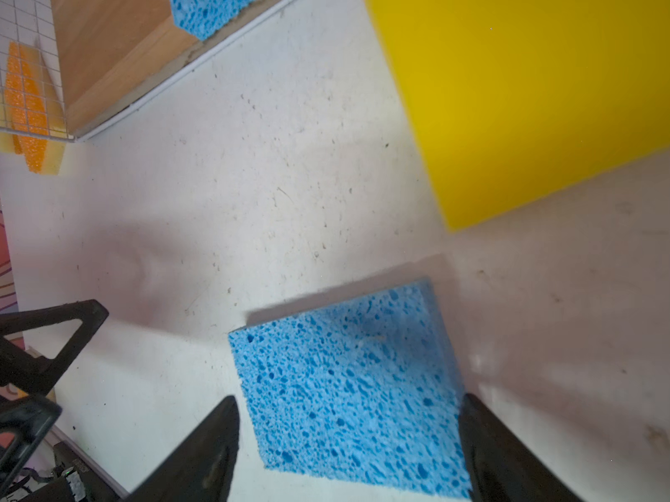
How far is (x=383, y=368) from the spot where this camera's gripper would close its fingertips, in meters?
0.026

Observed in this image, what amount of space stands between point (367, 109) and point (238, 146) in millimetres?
82

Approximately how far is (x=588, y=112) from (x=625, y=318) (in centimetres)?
6.1

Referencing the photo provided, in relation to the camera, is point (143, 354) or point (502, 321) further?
point (143, 354)

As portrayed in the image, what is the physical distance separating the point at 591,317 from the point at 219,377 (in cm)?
20.7

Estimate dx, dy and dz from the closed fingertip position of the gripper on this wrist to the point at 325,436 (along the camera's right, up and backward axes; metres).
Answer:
(-0.006, -0.031, -0.038)

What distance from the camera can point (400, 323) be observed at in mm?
107

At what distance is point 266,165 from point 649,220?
152 mm

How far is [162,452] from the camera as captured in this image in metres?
0.260

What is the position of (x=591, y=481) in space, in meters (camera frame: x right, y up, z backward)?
(0.085, -0.071, -0.090)

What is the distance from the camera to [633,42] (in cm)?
5.5

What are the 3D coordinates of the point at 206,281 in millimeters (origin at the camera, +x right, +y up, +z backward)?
(-87, -20, -196)

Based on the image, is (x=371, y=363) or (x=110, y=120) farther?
(x=110, y=120)

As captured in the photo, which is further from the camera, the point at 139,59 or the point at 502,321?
the point at 139,59

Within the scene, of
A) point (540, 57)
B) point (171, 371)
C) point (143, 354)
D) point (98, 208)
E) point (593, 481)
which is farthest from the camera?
point (98, 208)

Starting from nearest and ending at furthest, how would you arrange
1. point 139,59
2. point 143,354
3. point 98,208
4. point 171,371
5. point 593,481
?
1. point 593,481
2. point 139,59
3. point 171,371
4. point 143,354
5. point 98,208

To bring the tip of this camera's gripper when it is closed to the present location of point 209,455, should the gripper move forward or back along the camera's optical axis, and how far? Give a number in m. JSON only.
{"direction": "back", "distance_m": 0.020}

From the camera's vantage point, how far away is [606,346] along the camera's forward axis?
3.33 inches

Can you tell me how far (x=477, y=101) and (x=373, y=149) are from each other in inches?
2.07

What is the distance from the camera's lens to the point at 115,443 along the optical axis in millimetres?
324

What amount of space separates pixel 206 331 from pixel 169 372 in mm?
72

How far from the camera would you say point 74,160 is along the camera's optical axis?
0.998 feet

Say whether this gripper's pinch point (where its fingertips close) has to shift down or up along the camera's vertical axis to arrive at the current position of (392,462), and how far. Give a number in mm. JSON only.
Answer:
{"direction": "down", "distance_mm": 31}

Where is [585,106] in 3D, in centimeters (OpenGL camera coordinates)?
(5.5, 2.9, -6.0)

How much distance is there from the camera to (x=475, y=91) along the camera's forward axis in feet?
0.234

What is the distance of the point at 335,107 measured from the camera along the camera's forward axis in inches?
5.02

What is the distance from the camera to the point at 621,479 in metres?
0.086
